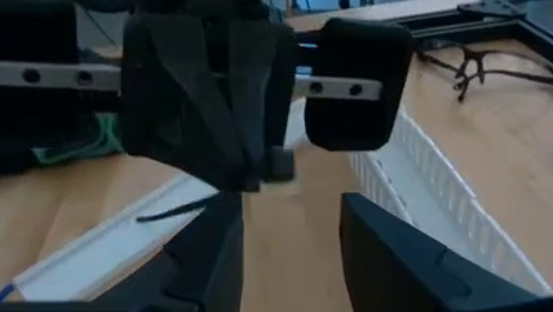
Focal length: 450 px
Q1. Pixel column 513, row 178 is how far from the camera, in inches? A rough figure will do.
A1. 15in

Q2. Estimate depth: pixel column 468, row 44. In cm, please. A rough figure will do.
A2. 56cm

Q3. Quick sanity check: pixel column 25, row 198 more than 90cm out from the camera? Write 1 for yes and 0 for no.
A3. 0

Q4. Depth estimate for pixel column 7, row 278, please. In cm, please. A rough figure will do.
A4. 33cm

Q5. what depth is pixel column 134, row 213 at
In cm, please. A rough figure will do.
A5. 37cm

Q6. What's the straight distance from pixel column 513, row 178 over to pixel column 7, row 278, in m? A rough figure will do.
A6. 0.41m

